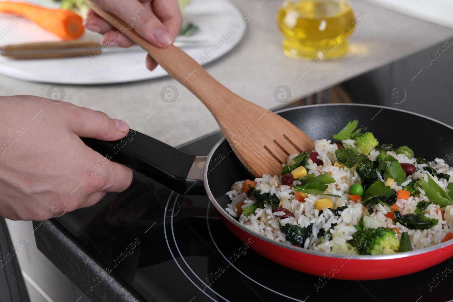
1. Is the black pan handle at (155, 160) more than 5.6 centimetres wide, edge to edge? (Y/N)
N.
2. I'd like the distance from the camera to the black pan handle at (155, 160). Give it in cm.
58.2
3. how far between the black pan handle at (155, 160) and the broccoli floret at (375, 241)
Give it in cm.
21.5
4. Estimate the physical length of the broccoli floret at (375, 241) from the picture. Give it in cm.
4.2
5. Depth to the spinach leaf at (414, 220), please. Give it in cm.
54.1
